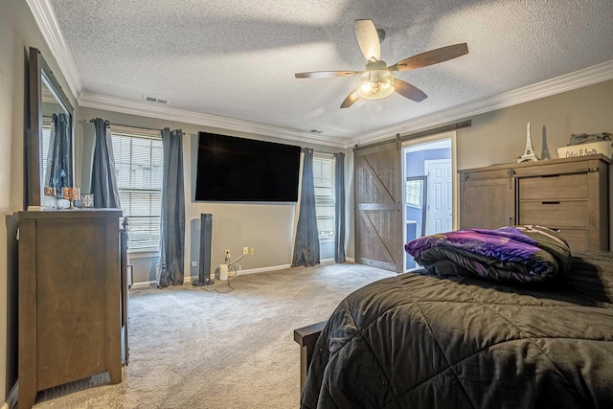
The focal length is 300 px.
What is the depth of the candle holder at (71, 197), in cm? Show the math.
Edge pixels: (70, 187), (70, 208)
True size ~ 16.7 cm
Size in pixels = 208 - 187 = 21 px
Distance from the camera = focal length * true size / size in pixels = 300 * 16.7 / 21 = 238.6 cm
